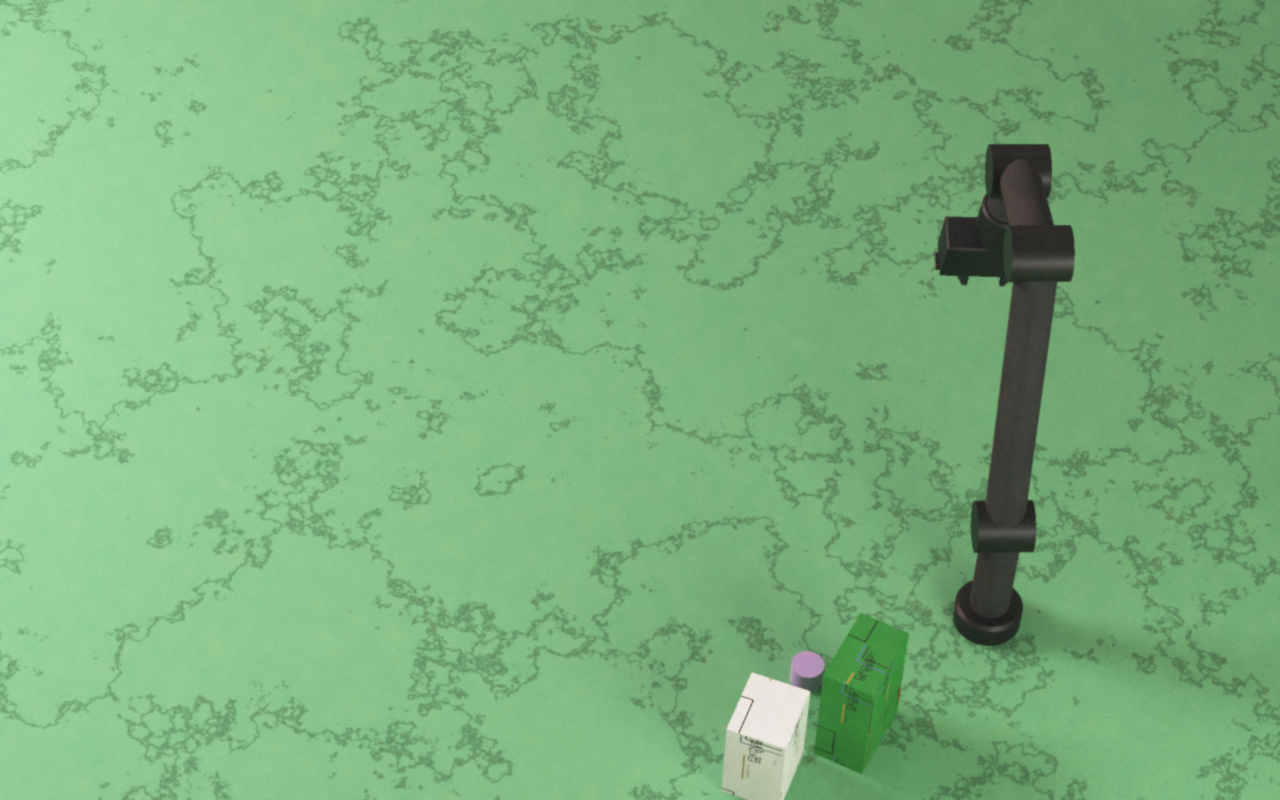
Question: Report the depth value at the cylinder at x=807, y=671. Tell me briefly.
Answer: Approximately 3.62 metres.

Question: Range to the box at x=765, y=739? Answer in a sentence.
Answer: Its depth is about 3.45 metres.

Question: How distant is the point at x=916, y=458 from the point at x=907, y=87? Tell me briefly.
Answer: Close to 0.64 metres.

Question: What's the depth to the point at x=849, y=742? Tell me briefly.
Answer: Roughly 3.53 metres.

